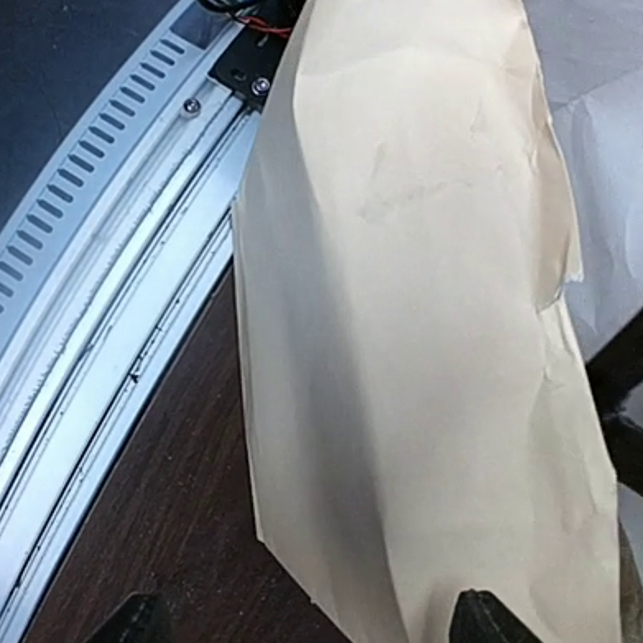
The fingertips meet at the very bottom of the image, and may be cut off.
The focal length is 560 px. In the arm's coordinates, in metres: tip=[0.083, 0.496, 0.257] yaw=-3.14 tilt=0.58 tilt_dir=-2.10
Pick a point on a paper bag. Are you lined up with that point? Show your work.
Paper bag: at (430, 456)
Where the gripper would land: (181, 452)
Offset right in the image ~ 0.025 m
Offset up in the image ~ 0.030 m
Image right, in the arm's axes = (cos(yaw), sin(yaw)) = (cos(-3.14), sin(-3.14)) = (-1.000, -0.002)
Image up, in the arm's axes = (-sin(yaw), cos(yaw)) = (0.002, -1.000)
Move = offset right * image right + offset up * image up = 0.025 * (-1.000, -0.002) + 0.030 * (0.002, -1.000) = (-0.025, -0.030) m
Target = tip + move = (0.083, 0.496) + (-0.025, -0.030) = (0.058, 0.466) m
Length of the move = sqrt((-0.025)**2 + (-0.030)**2) = 0.039 m
Lined up (within 0.02 m)? 0.039 >= 0.02, so no
